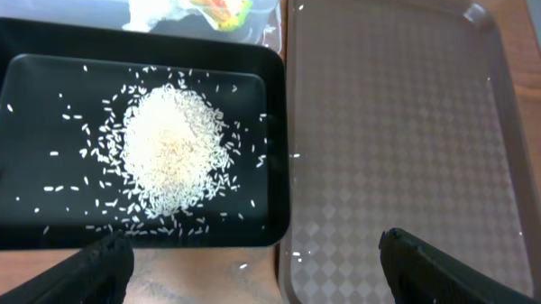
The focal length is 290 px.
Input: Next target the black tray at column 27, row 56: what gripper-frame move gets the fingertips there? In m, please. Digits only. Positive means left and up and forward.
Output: (0.218, 0.024, 0.214)
